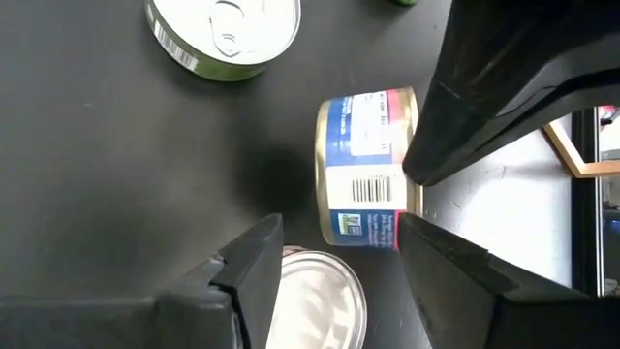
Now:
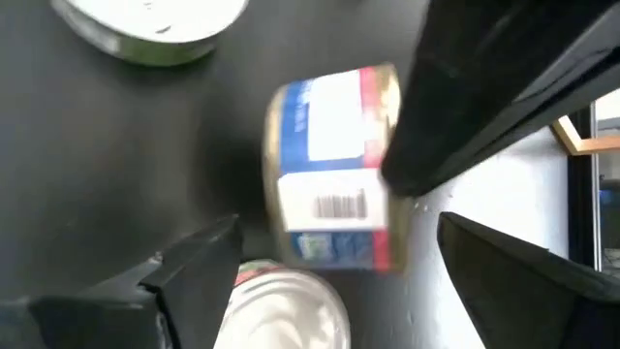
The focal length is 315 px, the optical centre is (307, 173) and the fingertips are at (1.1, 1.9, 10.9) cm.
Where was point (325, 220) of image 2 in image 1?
[359, 203]
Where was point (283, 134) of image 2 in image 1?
[332, 137]
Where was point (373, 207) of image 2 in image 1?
[395, 194]
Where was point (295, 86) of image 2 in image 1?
[339, 101]
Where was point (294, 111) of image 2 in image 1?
[340, 119]
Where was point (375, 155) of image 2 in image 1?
[399, 154]
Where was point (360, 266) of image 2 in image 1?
[381, 240]
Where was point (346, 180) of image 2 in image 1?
[377, 172]
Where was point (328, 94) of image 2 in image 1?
[365, 108]
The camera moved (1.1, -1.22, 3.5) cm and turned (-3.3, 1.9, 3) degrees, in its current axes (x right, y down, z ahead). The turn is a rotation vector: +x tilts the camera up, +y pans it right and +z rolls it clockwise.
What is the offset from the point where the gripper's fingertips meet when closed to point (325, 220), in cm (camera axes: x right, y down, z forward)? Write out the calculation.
In image 1: (359, 203)
Lens distortion: small
With the camera's turn undone = (359, 203) rotated by (3.3, -1.9, -3) degrees = (349, 182)
Shift in y = 182 - 220 = -38 px
Pixels from centre = 182 - 173 = 9 px
Depth = (focal length · move down - pixels from centre · move ahead) / shift = (315 · (-1.22) - 9 · 3.5) / (-38) = (-384.3 - 31.5) / (-38) = -415.8 / (-38) = 10.9 cm
Right of the camera = (x - centre x) · depth / focal length = (325 - 307) · 10.9 / 315 = 0.6 cm
Down from the camera = (y - centre y) · depth / focal length = (220 - 173) · 10.9 / 315 = 1.6 cm
From the fingertips = (right, down, depth) - fingertips = (0.6, 1.6, 10.9) - (1.1, 1.9, 10.9) = (-0.5, -0.3, 0.0) cm
Between the fingers? yes
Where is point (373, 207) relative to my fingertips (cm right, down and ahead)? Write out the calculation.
In image 1: (395, 194)
Lens distortion: small
With the camera's turn undone = (395, 194) rotated by (3.3, -1.9, -3) degrees = (384, 171)
Shift in y = 171 - 207 = -36 px
Pixels from centre = 171 - 173 = -2 px
Depth = (focal length · move down - pixels from centre · move ahead) / shift = (315 · (-1.22) - (-2) · 3.5) / (-36) = (-384.3 - (-7)) / (-36) = -377.3 / (-36) = 10.5 cm
Right of the camera = (x - centre x) · depth / focal length = (373 - 307) · 10.5 / 315 = 2.2 cm
Down from the camera = (y - centre y) · depth / focal length = (207 - 173) · 10.5 / 315 = 1.1 cm
From the fingertips = (right, down, depth) - fingertips = (2.2, 1.1, 10.5) - (1.1, 1.9, 10.9) = (1.1, -0.8, -0.4) cm
Between the fingers? yes
